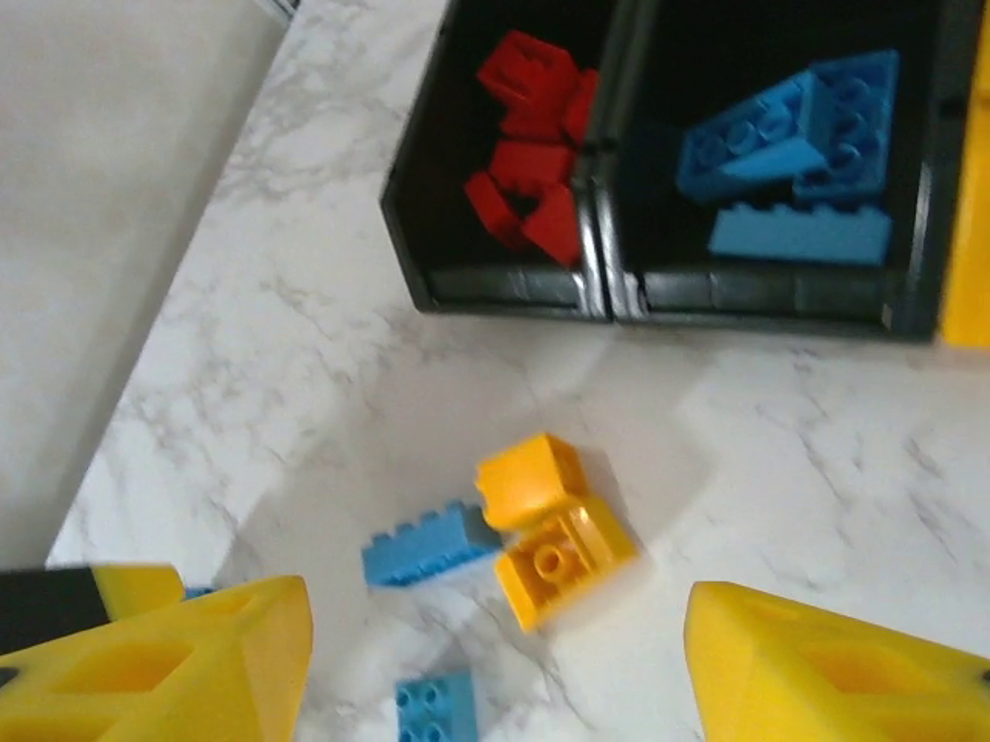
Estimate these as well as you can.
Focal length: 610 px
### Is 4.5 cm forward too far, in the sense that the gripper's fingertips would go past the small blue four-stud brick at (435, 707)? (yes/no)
no

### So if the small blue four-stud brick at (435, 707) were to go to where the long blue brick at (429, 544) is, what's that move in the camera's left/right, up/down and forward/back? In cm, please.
left 0.5 cm; up 6.7 cm; forward 2.0 cm

